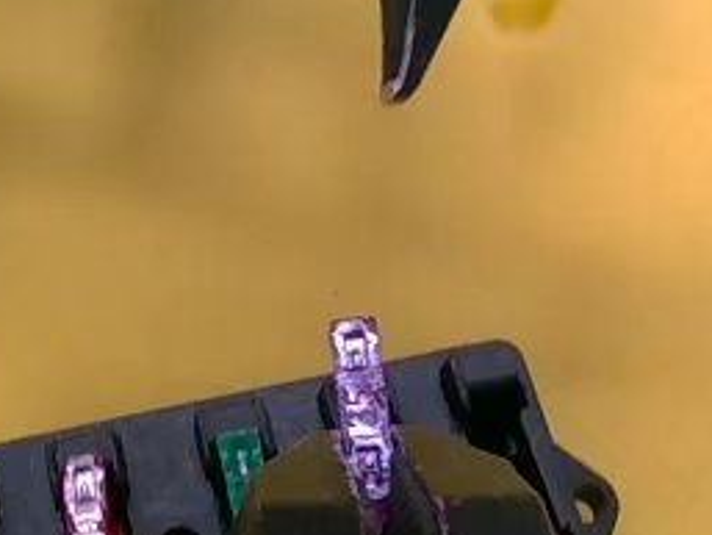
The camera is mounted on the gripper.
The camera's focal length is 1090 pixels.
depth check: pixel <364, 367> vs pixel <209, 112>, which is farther Pixel <209, 112>.
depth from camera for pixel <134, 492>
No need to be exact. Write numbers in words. Thirteen centimetres.
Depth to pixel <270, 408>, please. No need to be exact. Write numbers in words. Thirteen centimetres.
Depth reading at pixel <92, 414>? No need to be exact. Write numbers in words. Fifteen centimetres.
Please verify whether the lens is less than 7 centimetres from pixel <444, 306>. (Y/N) N.
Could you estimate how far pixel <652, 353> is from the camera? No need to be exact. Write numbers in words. Sixteen centimetres.
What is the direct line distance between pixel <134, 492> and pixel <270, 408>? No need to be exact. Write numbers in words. Two centimetres.
